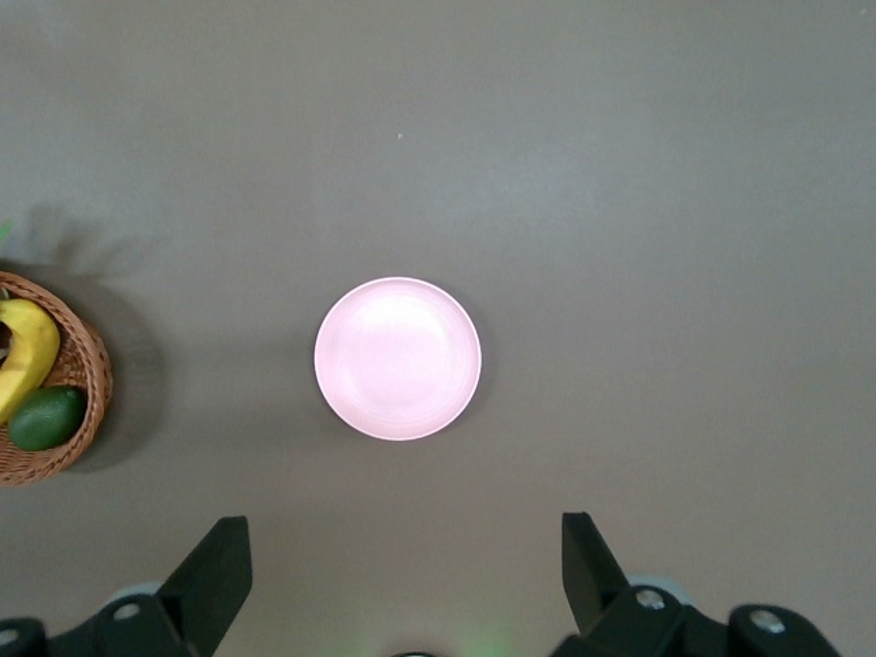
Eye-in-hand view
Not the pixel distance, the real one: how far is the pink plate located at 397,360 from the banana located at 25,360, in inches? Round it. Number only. 16
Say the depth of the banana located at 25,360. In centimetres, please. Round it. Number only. 59
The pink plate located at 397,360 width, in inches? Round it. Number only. 8
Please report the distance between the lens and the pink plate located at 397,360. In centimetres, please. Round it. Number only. 64
